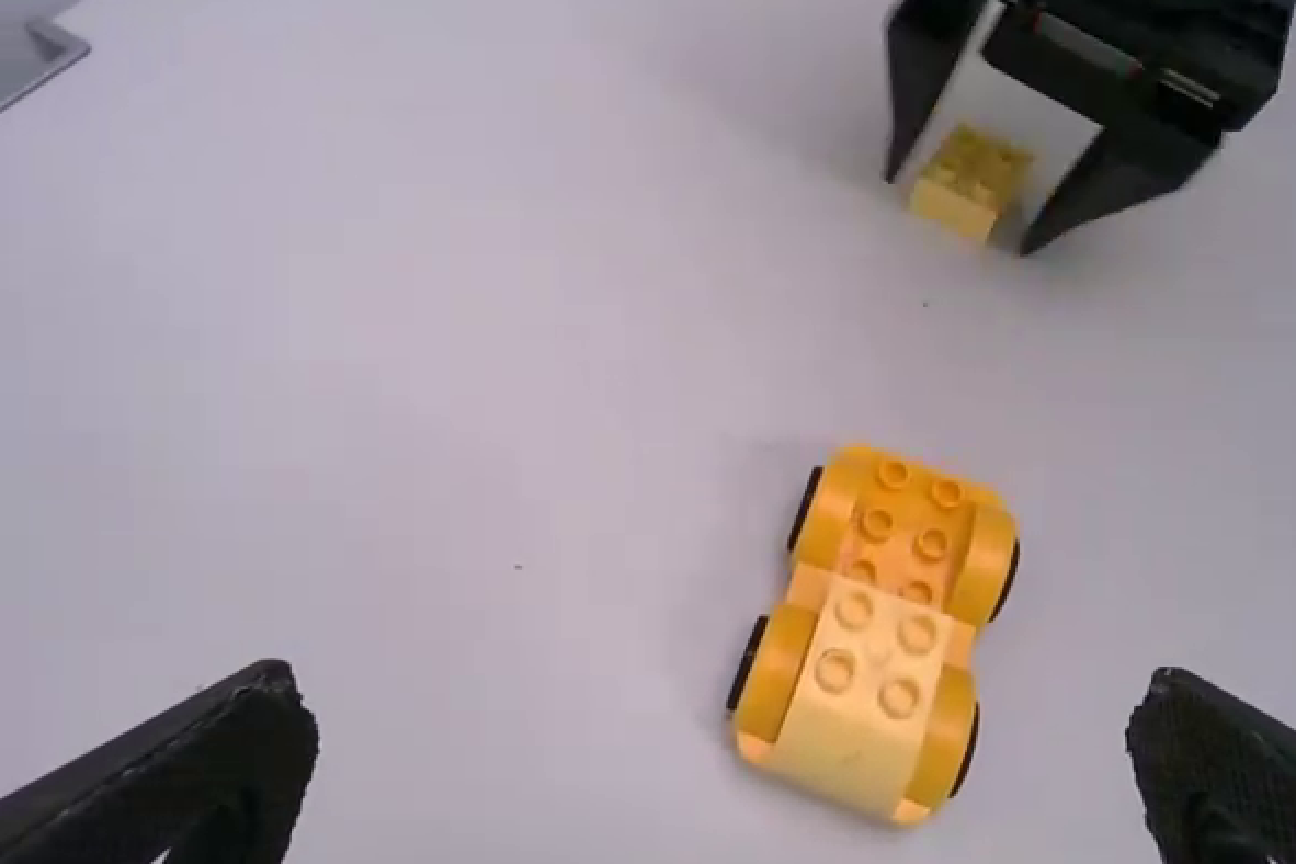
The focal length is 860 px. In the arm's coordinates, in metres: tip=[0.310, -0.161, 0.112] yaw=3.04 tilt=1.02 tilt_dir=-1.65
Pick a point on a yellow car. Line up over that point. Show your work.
Yellow car: at (854, 700)
Spot straight below the gripper: (731, 842)
Gap right in the image ~ 0.029 m
Gap up in the image ~ 0.027 m
Image right, in the arm's axes = (cos(yaw), sin(yaw)) = (cos(3.04), sin(3.04)) = (-0.995, 0.101)
Image up, in the arm's axes = (-sin(yaw), cos(yaw)) = (-0.101, -0.995)
Move = gap right * image right + gap up * image up = 0.029 * (-0.995, 0.101) + 0.027 * (-0.101, -0.995) = (-0.032, -0.024) m
Target = tip + move = (0.310, -0.161) + (-0.032, -0.024) = (0.278, -0.185) m
Distance to move = sqrt((-0.032)**2 + (-0.024)**2) = 0.040 m
Already lined up (within 0.02 m)? 0.040 >= 0.02, so no
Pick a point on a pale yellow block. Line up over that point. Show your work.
Pale yellow block: at (849, 744)
Spot straight below the gripper: (731, 842)
Gap right in the image ~ 0.027 m
Gap up in the image ~ 0.018 m
Image right, in the arm's axes = (cos(yaw), sin(yaw)) = (cos(3.04), sin(3.04)) = (-0.995, 0.101)
Image up, in the arm's axes = (-sin(yaw), cos(yaw)) = (-0.101, -0.995)
Move = gap right * image right + gap up * image up = 0.027 * (-0.995, 0.101) + 0.018 * (-0.101, -0.995) = (-0.029, -0.015) m
Target = tip + move = (0.310, -0.161) + (-0.029, -0.015) = (0.281, -0.176) m
Distance to move = sqrt((-0.029)**2 + (-0.015)**2) = 0.033 m
Already lined up (within 0.02 m)? 0.033 >= 0.02, so no
